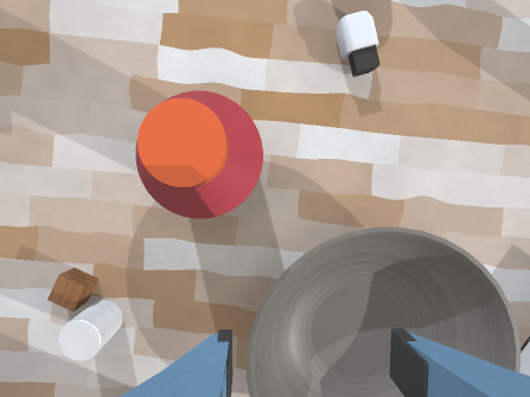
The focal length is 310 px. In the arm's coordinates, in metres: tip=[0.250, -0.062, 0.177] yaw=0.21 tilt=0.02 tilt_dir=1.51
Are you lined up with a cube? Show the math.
Cube: at (72, 289)
Where the gripper would land: (284, 285)
Gap right in the picture ~ -0.150 m
Gap up in the picture ~ -0.007 m
Picture right, in the arm's axes = (cos(yaw), sin(yaw)) = (cos(0.21), sin(0.21)) = (0.978, 0.208)
Picture up, in the arm's axes = (-sin(yaw), cos(yaw)) = (-0.208, 0.978)
Move = gap right * picture right + gap up * picture up = -0.150 * (0.978, 0.208) + (-0.007) * (-0.208, 0.978) = (-0.145, -0.038) m
New position = tip + move = (0.250, -0.062) + (-0.145, -0.038) = (0.105, -0.100) m
Distance to move = sqrt((-0.145)**2 + (-0.038)**2) = 0.150 m
Lined up (within 0.02 m)? 0.150 >= 0.02, so no
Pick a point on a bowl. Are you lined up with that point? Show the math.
Bowl: at (345, 352)
Where the gripper would land: (284, 285)
Gap right in the picture ~ 0.053 m
Gap up in the picture ~ -0.064 m
Picture right, in the arm's axes = (cos(yaw), sin(yaw)) = (cos(0.21), sin(0.21)) = (0.978, 0.208)
Picture up, in the arm's axes = (-sin(yaw), cos(yaw)) = (-0.208, 0.978)
Move = gap right * picture right + gap up * picture up = 0.053 * (0.978, 0.208) + (-0.064) * (-0.208, 0.978) = (0.065, -0.052) m
New position = tip + move = (0.250, -0.062) + (0.065, -0.052) = (0.315, -0.114) m
Distance to move = sqrt(0.065**2 + (-0.052)**2) = 0.083 m
Lined up (within 0.02 m)? 0.083 >= 0.02, so no
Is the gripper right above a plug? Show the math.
Plug: at (358, 42)
Where the gripper would land: (284, 285)
Gap right in the picture ~ 0.053 m
Gap up in the picture ~ 0.168 m
Picture right, in the arm's axes = (cos(yaw), sin(yaw)) = (cos(0.21), sin(0.21)) = (0.978, 0.208)
Picture up, in the arm's axes = (-sin(yaw), cos(yaw)) = (-0.208, 0.978)
Move = gap right * picture right + gap up * picture up = 0.053 * (0.978, 0.208) + 0.168 * (-0.208, 0.978) = (0.017, 0.175) m
New position = tip + move = (0.250, -0.062) + (0.017, 0.175) = (0.267, 0.113) m
Distance to move = sqrt(0.017**2 + 0.175**2) = 0.176 m
Lined up (within 0.02 m)? 0.176 >= 0.02, so no
